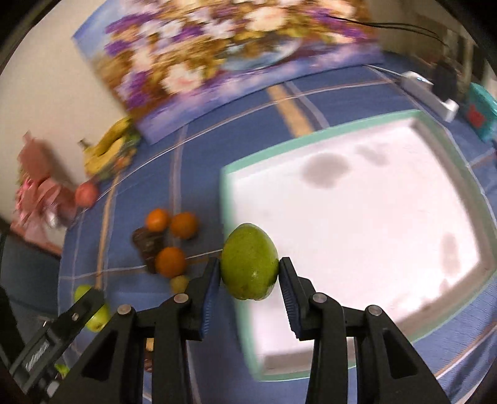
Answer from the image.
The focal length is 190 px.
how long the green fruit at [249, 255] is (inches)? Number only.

2.0

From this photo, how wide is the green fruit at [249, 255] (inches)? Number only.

1.4

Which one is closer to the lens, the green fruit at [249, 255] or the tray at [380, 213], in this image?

green fruit

